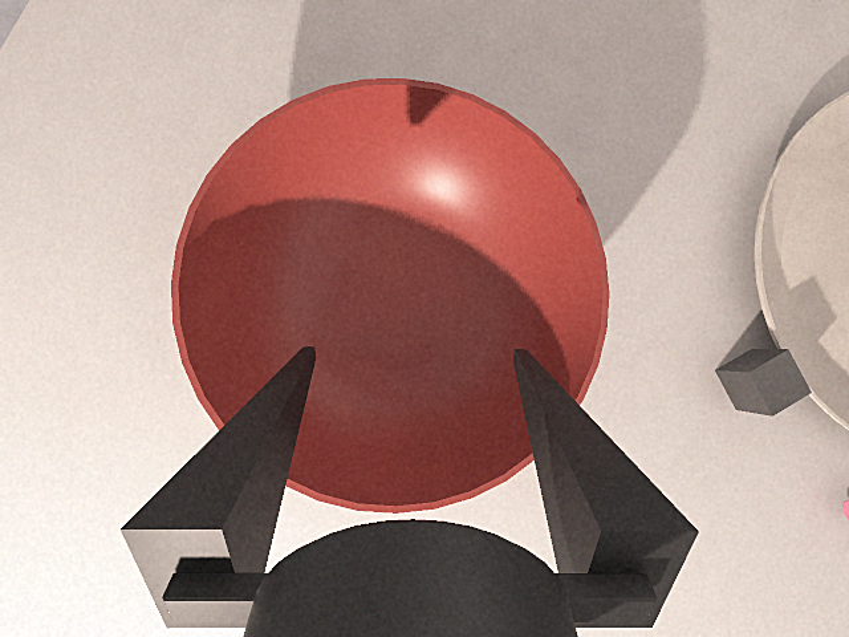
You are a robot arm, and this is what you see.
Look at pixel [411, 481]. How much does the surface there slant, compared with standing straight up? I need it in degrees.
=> 21 deg
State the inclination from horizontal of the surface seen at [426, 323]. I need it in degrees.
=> 0 deg
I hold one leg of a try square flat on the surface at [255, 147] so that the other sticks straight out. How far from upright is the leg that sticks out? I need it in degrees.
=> 79 deg
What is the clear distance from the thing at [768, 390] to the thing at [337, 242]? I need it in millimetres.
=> 109 mm
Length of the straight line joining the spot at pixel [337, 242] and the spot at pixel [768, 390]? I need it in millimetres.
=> 251 mm
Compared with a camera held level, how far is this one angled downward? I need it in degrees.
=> 84 deg
